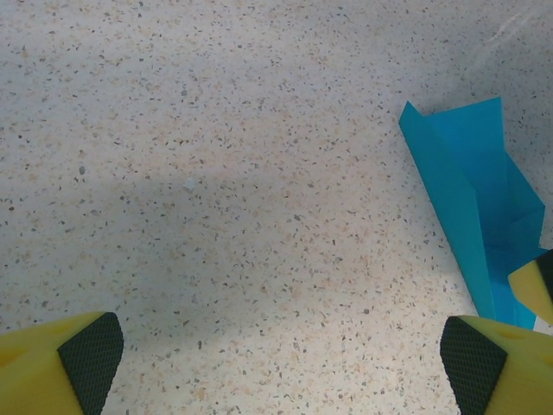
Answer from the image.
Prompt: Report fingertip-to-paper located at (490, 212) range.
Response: 24.0 centimeters

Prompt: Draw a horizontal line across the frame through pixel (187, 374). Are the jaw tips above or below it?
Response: above

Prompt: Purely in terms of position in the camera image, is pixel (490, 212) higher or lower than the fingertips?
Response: higher

